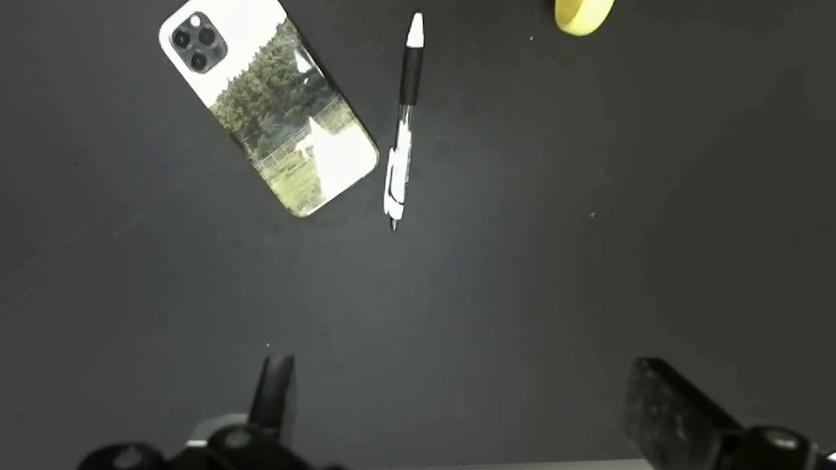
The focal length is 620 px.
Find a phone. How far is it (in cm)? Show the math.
Pixel: (231, 43)
Endpoints: (224, 127), (314, 60)
Size in pixels = sqrt((314 - 224)^2 + (127 - 60)^2) = 112 px
Real size: about 7.2 cm
Distance = focal length * real size / size in pixels = 620 * 7.2 / 112 = 39.9 cm
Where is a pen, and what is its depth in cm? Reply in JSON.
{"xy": [415, 39], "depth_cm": 38.5}
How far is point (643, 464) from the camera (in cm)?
54.4
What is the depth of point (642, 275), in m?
0.46
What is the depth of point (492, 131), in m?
0.41
